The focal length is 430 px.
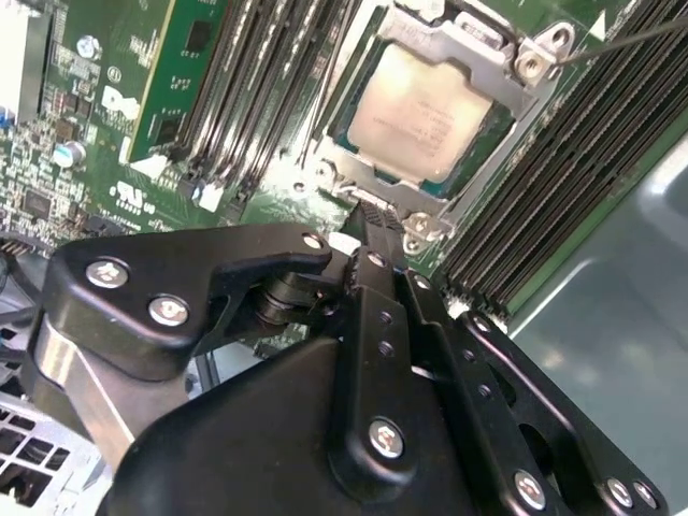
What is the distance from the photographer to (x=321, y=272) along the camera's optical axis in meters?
0.116

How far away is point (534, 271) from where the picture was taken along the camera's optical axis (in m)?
0.191

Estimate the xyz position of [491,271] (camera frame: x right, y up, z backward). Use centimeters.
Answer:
(6.7, -0.7, -19.2)

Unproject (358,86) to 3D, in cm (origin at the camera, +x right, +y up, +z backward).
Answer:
(0.6, 6.1, -15.4)

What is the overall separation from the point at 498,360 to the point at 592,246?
0.101 meters

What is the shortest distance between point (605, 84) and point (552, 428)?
0.124 m

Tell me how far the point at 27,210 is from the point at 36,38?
79 mm

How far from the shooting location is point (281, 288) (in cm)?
10.6

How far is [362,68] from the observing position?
0.151 m

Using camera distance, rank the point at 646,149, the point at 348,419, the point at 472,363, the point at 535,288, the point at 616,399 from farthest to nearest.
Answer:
1. the point at 535,288
2. the point at 646,149
3. the point at 616,399
4. the point at 472,363
5. the point at 348,419

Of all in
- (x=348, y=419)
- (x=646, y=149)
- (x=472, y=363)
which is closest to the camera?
(x=348, y=419)

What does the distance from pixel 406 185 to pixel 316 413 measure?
0.389ft

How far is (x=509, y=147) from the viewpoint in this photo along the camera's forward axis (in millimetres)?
164

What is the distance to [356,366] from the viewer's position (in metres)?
0.074

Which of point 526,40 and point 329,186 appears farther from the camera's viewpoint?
point 329,186

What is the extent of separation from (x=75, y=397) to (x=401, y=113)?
131mm

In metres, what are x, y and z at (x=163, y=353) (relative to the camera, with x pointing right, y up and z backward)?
(-0.027, -0.015, -0.065)

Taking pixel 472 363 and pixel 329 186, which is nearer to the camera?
pixel 472 363

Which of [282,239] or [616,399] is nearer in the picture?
[282,239]

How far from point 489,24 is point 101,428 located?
0.157 meters

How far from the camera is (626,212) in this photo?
17.2 centimetres

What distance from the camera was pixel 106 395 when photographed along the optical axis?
0.063 meters

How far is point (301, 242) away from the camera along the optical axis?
113mm
